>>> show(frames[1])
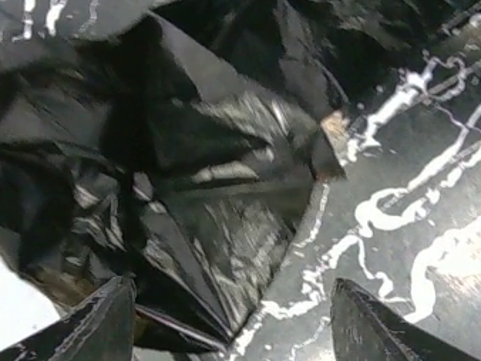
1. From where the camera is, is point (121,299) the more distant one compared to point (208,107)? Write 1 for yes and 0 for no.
0
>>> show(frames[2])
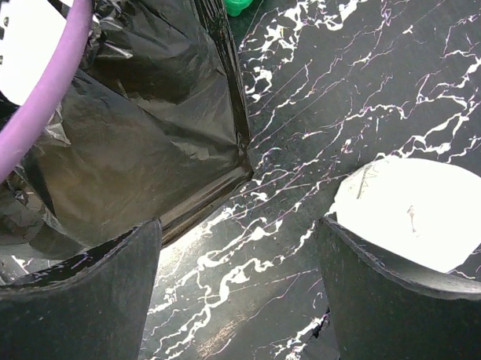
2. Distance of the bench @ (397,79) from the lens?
roughly 39.7 cm
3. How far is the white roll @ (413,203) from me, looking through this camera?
roughly 30.6 cm
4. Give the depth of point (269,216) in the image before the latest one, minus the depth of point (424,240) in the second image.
-14.8 cm
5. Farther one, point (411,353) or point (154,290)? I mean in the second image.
point (154,290)
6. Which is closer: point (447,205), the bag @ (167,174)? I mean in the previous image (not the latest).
the bag @ (167,174)
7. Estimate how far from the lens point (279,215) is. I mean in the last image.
roughly 39.6 cm
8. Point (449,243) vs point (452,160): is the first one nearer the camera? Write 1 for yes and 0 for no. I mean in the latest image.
1
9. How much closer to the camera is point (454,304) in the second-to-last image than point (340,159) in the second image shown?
12.6 cm
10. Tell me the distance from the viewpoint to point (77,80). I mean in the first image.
roughly 17.2 cm
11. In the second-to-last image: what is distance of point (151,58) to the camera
roughly 17.6 cm
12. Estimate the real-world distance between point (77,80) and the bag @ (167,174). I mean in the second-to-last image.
roughly 3.9 cm
